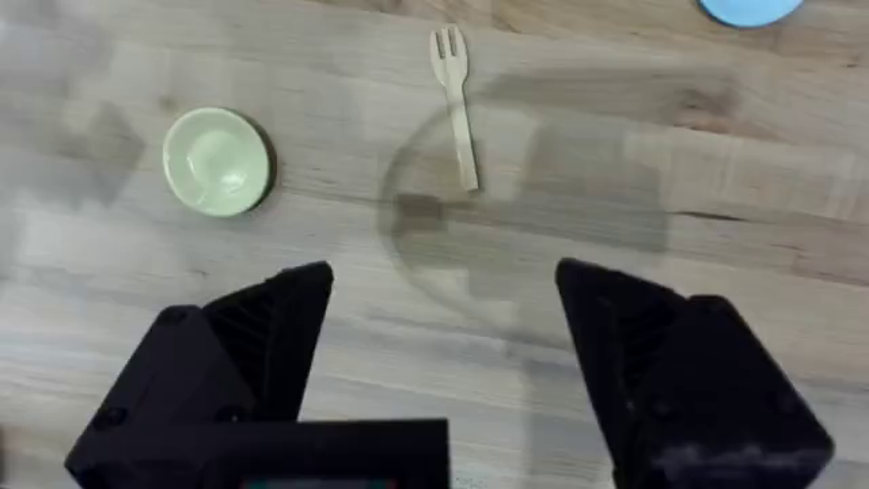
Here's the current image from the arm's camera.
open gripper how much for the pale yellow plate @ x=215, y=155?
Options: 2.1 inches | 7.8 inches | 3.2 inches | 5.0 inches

3.2 inches

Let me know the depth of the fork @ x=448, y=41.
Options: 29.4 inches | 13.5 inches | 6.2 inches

13.5 inches

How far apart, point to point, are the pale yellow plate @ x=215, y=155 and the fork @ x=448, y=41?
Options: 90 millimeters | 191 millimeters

191 millimeters

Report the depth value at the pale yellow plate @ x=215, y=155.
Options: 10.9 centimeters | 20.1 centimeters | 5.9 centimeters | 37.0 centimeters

37.0 centimeters

